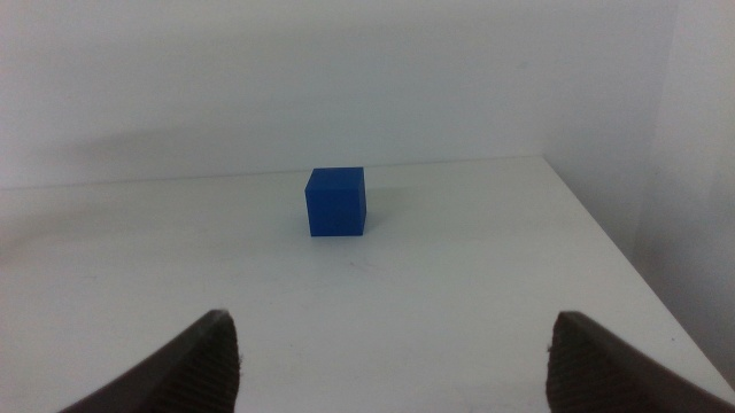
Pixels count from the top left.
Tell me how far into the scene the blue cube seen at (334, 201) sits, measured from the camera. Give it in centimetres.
About 47.4 centimetres
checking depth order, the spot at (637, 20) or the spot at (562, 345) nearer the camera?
The spot at (562, 345)
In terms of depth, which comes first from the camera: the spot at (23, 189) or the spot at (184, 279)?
The spot at (184, 279)
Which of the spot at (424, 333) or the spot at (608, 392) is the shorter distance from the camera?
The spot at (608, 392)
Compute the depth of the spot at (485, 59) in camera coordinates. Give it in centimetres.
About 59.8 centimetres
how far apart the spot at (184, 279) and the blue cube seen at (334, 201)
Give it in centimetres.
About 14.8 centimetres
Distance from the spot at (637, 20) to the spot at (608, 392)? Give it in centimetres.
About 60.3 centimetres
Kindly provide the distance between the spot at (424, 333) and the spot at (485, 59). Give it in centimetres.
About 36.4 centimetres
